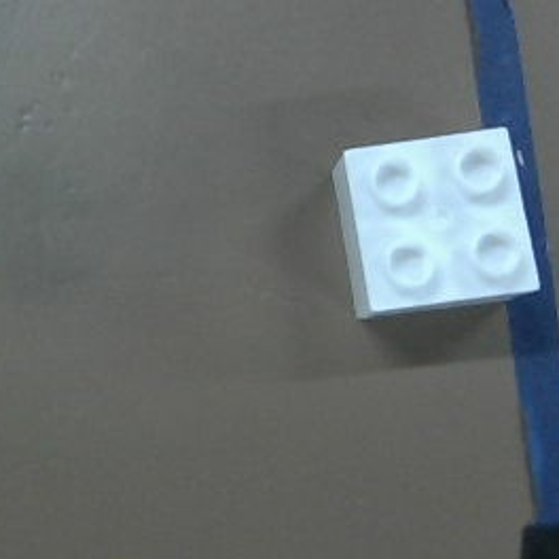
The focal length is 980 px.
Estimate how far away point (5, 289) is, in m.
0.210
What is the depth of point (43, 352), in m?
0.207
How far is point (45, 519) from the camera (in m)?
0.201
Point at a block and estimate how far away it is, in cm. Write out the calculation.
Location: (430, 208)
Endpoints: (422, 140), (448, 305)
Apparent size = √((448 − 422)² + (305 − 140)²) = 167 px
Real size ≈ 3.2 cm
Distance = focal length × real size / apparent size = 980 × 3.2 / 167 = 18.8 cm
